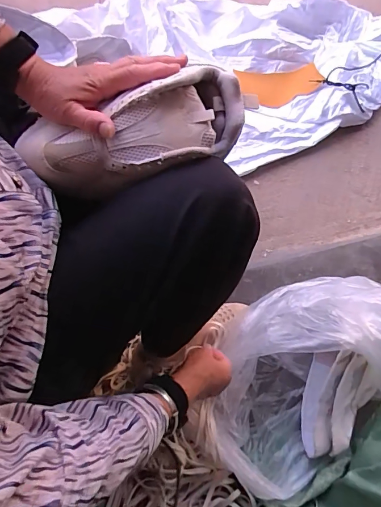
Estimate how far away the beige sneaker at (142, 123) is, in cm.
40.1
